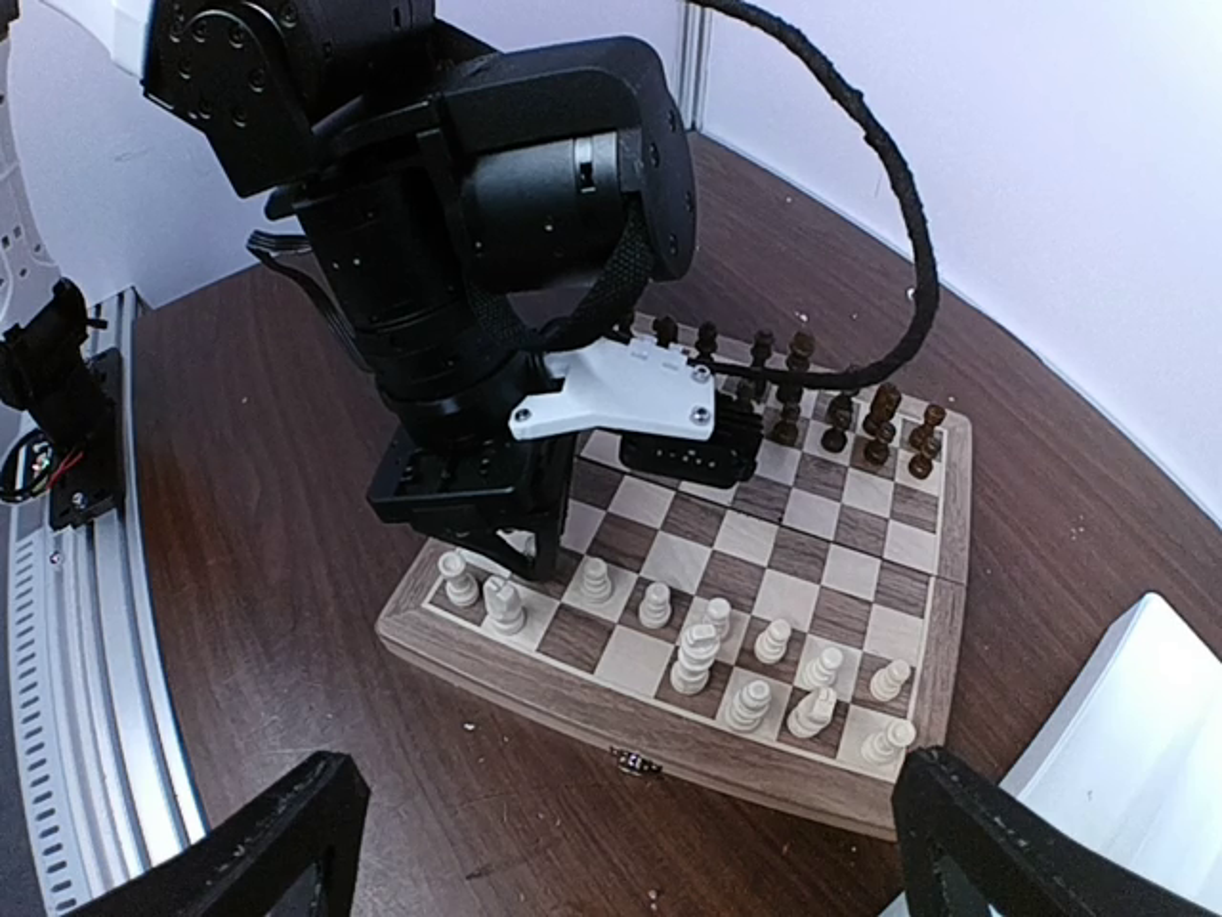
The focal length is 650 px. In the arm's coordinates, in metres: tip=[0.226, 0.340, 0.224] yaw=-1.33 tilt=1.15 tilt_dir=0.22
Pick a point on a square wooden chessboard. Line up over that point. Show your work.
Square wooden chessboard: pixel (837, 545)
Where the gripper would land: (617, 886)
Offset right in the picture: about 0.122 m
Offset up in the picture: about 0.170 m
Picture right, in the arm's axes = (cos(yaw), sin(yaw)) = (cos(-1.33), sin(-1.33)) = (0.238, -0.971)
Picture up, in the arm's axes = (-sin(yaw), cos(yaw)) = (0.971, 0.238)
Move = offset right * picture right + offset up * picture up = 0.122 * (0.238, -0.971) + 0.170 * (0.971, 0.238) = (0.194, -0.078) m
Goal = tip + move = (0.226, 0.340) + (0.194, -0.078) = (0.420, 0.262) m
Distance to move = sqrt(0.194^2 + (-0.078)^2) = 0.209 m
Lined up before moving (within 0.02 m)? 0.209 >= 0.02, so no
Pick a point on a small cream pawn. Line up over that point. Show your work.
Small cream pawn: pixel (888, 679)
Where the gripper would land: (617, 886)
Offset right in the picture: about 0.133 m
Offset up in the picture: about 0.087 m
Picture right, in the arm's axes = (cos(yaw), sin(yaw)) = (cos(-1.33), sin(-1.33)) = (0.238, -0.971)
Picture up, in the arm's axes = (-sin(yaw), cos(yaw)) = (0.971, 0.238)
Move = offset right * picture right + offset up * picture up = 0.133 * (0.238, -0.971) + 0.087 * (0.971, 0.238) = (0.116, -0.108) m
Goal = tip + move = (0.226, 0.340) + (0.116, -0.108) = (0.342, 0.232) m
Distance to move = sqrt(0.116^2 + (-0.108)^2) = 0.158 m
Lined up before moving (within 0.02 m)? 0.158 >= 0.02, so no
